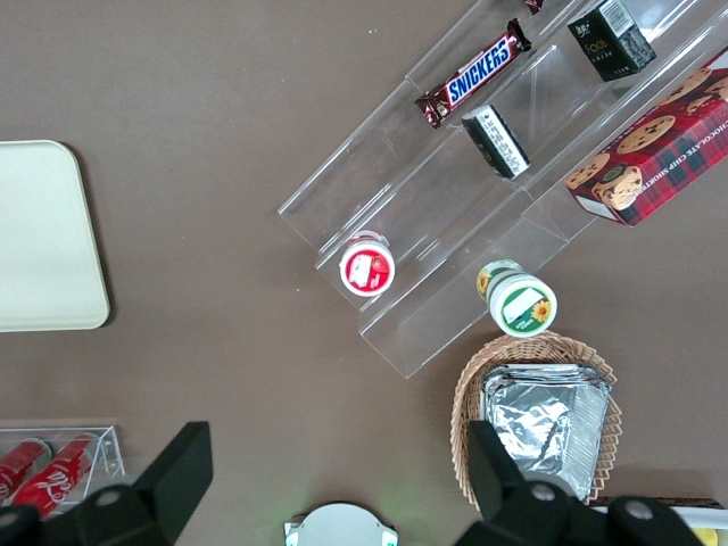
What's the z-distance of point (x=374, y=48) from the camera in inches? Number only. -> 20.7
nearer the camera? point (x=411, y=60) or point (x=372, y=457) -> point (x=411, y=60)
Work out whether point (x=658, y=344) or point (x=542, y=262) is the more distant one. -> point (x=658, y=344)
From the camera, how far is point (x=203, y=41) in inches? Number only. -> 20.5
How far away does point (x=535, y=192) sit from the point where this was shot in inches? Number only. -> 20.4
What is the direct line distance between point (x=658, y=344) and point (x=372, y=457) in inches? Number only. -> 17.1
